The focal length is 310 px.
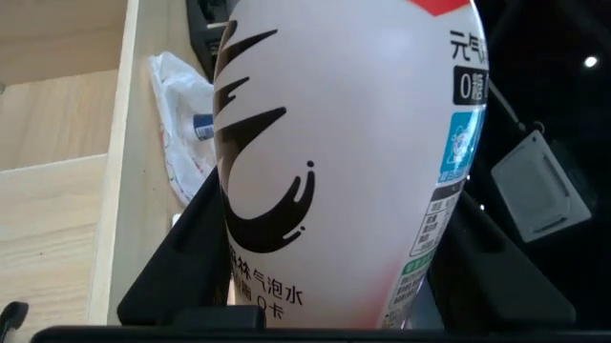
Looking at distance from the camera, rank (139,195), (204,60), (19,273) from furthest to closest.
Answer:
(204,60) > (139,195) > (19,273)

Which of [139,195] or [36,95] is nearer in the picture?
[139,195]

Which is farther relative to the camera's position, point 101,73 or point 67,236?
point 101,73

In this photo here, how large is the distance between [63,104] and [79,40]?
0.240 meters

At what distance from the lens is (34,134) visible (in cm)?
111.2

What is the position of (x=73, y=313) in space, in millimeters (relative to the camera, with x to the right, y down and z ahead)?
(-212, 131, 290)

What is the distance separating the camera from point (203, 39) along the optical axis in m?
1.053

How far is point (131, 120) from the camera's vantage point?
0.428m

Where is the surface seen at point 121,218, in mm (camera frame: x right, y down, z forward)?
(-207, 53, 359)

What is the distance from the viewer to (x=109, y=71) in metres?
1.215

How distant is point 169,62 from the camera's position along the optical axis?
561 mm

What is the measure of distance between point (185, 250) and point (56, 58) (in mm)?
1415

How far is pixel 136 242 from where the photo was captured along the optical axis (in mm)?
379

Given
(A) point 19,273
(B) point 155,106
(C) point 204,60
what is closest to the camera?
(A) point 19,273

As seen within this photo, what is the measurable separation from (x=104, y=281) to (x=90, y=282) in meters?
0.012

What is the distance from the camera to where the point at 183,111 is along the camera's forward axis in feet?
2.208

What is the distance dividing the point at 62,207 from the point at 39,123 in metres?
1.070

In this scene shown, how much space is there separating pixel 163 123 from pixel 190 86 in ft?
0.622

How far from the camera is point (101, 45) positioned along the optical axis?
1124 millimetres

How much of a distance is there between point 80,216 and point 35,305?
8.8cm

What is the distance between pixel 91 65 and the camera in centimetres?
117.8

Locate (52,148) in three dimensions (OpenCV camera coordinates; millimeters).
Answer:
(-853, -81, 1071)

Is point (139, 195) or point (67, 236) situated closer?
point (67, 236)
